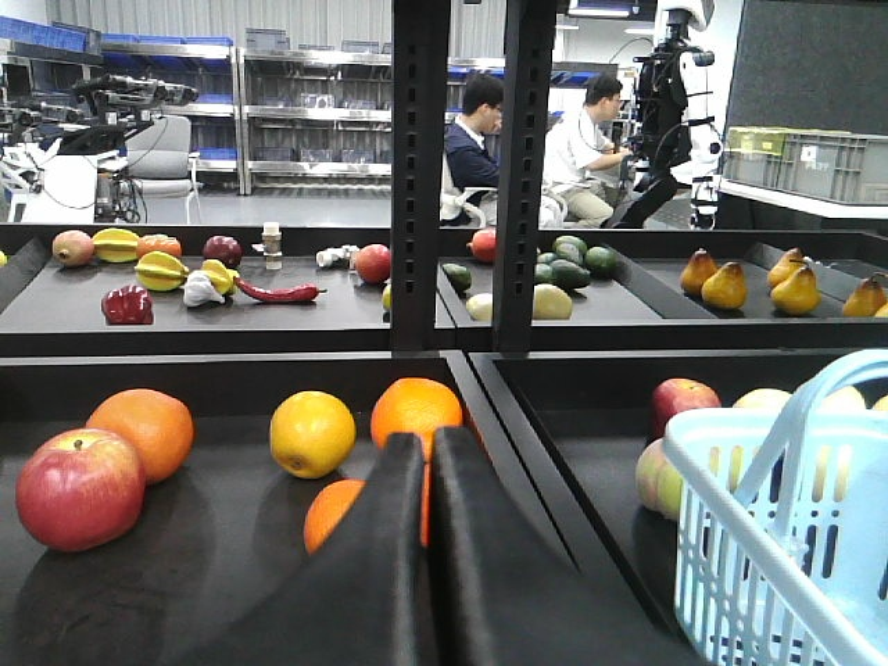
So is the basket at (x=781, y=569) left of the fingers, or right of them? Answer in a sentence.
To center on the basket at (x=781, y=569), the arm must translate right.
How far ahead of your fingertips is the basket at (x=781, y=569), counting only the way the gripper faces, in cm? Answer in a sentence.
The remaining forward travel before the fingers are even with the basket at (x=781, y=569) is 16.1 cm.
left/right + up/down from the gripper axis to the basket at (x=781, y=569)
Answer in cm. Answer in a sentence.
To center the basket at (x=781, y=569) on the tool axis, the gripper moves 17.3 cm to the right and 16.9 cm down.
